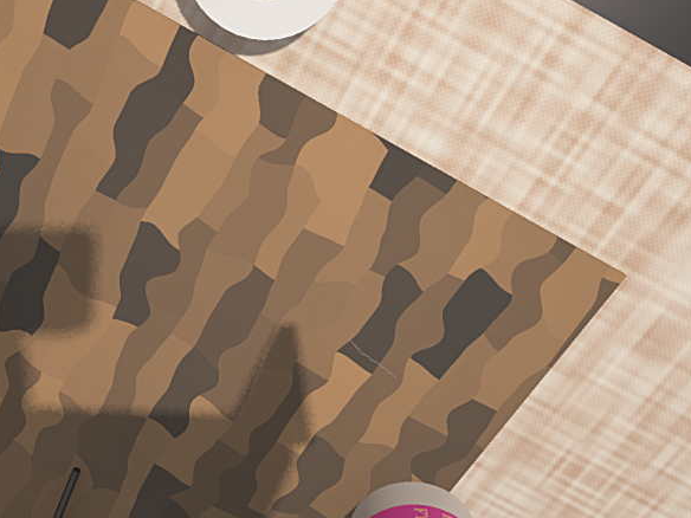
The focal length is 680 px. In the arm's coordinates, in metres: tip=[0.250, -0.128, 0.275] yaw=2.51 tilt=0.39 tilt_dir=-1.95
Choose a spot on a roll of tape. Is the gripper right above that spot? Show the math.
Roll of tape: at (265, 14)
Where the gripper would land: (335, 148)
Offset right in the picture ~ -0.027 m
Offset up in the picture ~ 0.050 m
Picture right, in the arm's axes = (cos(yaw), sin(yaw)) = (cos(2.51), sin(2.51)) = (-0.807, 0.590)
Picture up, in the arm's axes = (-sin(yaw), cos(yaw)) = (-0.590, -0.807)
Move = offset right * picture right + offset up * picture up = -0.027 * (-0.807, 0.590) + 0.050 * (-0.590, -0.807) = (-0.008, -0.056) m
New position = tip + move = (0.250, -0.128) + (-0.008, -0.056) = (0.242, -0.184) m
Length of the move = sqrt((-0.008)**2 + (-0.056)**2) = 0.057 m
Lined up (within 0.02 m)? 0.057 >= 0.02, so no
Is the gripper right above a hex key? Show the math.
Hex key: at (68, 492)
Where the gripper would land: (335, 148)
Offset right in the picture ~ -0.122 m
Offset up in the picture ~ -0.174 m
Picture right, in the arm's axes = (cos(yaw), sin(yaw)) = (cos(2.51), sin(2.51)) = (-0.807, 0.590)
Picture up, in the arm's axes = (-sin(yaw), cos(yaw)) = (-0.590, -0.807)
Move = offset right * picture right + offset up * picture up = -0.122 * (-0.807, 0.590) + (-0.174) * (-0.590, -0.807) = (0.201, 0.068) m
New position = tip + move = (0.250, -0.128) + (0.201, 0.068) = (0.451, -0.060) m
Length of the move = sqrt(0.201**2 + 0.068**2) = 0.212 m
Lined up (within 0.02 m)? 0.212 >= 0.02, so no
